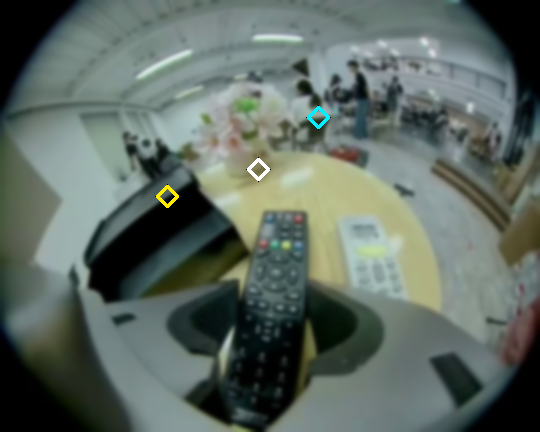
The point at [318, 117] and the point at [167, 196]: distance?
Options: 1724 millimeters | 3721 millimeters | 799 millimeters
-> 1724 millimeters
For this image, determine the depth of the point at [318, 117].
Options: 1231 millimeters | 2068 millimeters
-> 1231 millimeters
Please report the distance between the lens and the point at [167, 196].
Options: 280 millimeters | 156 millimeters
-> 156 millimeters
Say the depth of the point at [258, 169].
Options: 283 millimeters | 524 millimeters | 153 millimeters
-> 283 millimeters
